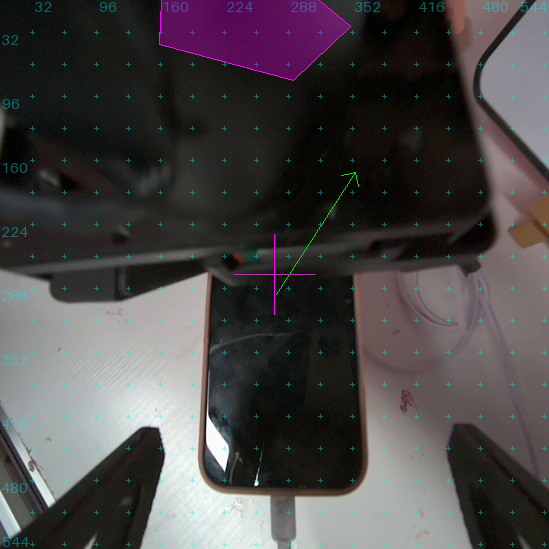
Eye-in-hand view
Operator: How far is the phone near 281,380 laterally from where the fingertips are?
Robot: 0.010 m to the left to line up with the phone near 281,380.
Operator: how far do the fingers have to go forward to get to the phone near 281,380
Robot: That'd be 0.041 m.
